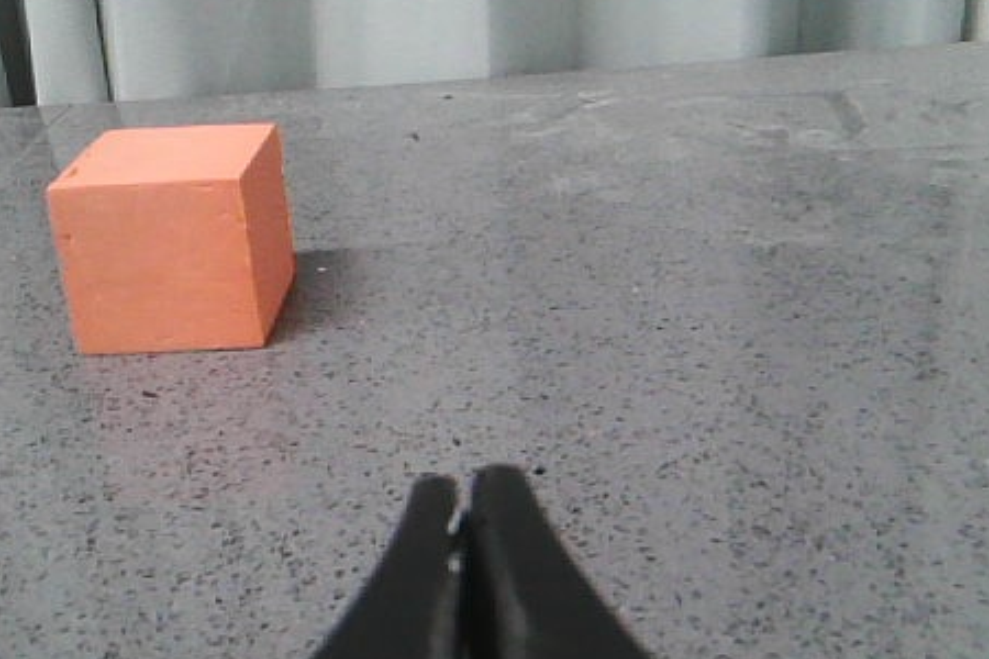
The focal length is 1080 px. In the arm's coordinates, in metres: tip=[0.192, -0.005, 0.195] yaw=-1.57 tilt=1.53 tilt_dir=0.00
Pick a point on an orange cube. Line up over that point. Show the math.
Orange cube: pixel (172, 222)
Spot straight below the gripper: below the image
Error right in the image ≈ -0.100 m
Error up in the image ≈ 0.220 m
Image right, in the arm's axes = (cos(yaw), sin(yaw)) = (cos(-1.57), sin(-1.57)) = (0.001, -1.000)
Image up, in the arm's axes = (-sin(yaw), cos(yaw)) = (1.000, 0.001)
Move = error right × image right + error up × image up = -0.100 × (0.001, -1.000) + 0.220 × (1.000, 0.001) = (0.220, 0.100) m
Target = tip + move = (0.192, -0.005) + (0.220, 0.100) = (0.412, 0.095) m
Length of the move = √(0.220² + 0.100²) = 0.242 m
Already lined up (within 0.02 m)? 0.242 ≥ 0.02, so no
